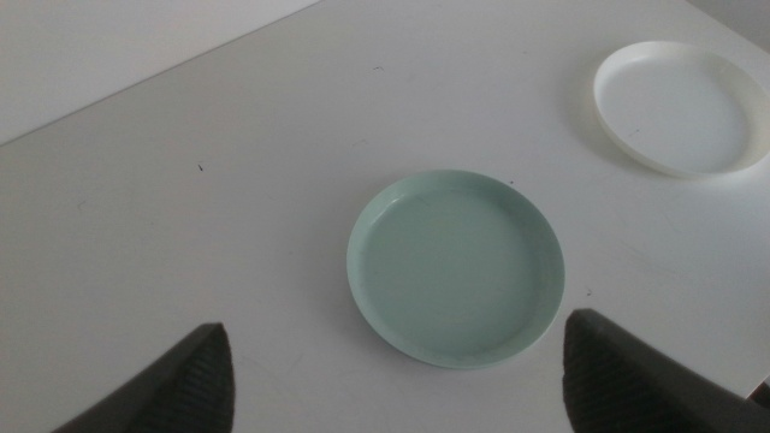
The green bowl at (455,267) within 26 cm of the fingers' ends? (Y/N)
N.
